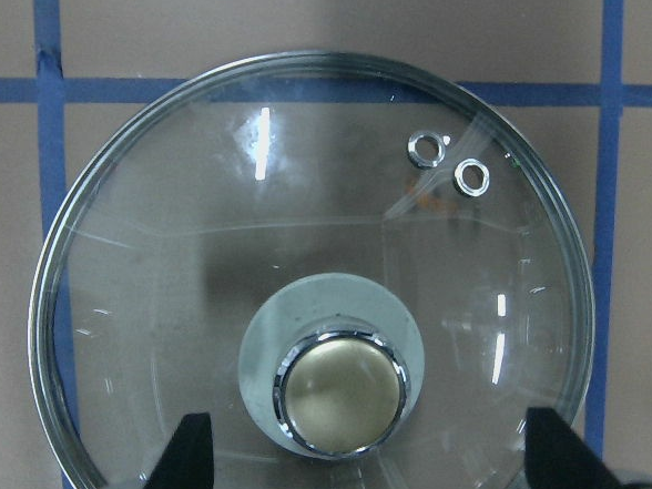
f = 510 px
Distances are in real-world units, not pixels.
* **the point at 285,366 ↔ the point at 95,169 distance:** 115mm
* **the point at 126,141 distance from viewpoint:** 208mm
* **depth to the point at 478,252:** 229mm
* **the point at 235,271 depth:** 218mm
